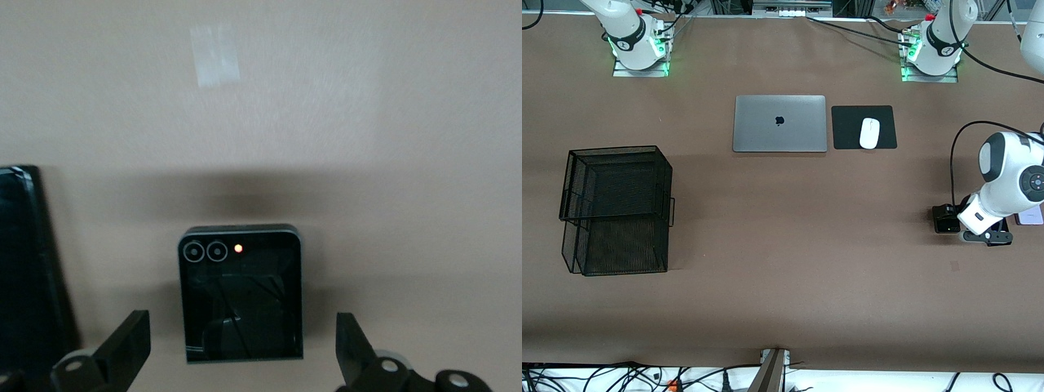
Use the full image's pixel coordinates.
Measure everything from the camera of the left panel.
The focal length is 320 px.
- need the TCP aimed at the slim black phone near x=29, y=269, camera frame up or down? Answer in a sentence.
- Go up.
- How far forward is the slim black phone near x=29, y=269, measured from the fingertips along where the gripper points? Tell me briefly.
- Something like 0.021 m.
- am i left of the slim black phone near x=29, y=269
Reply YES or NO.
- NO
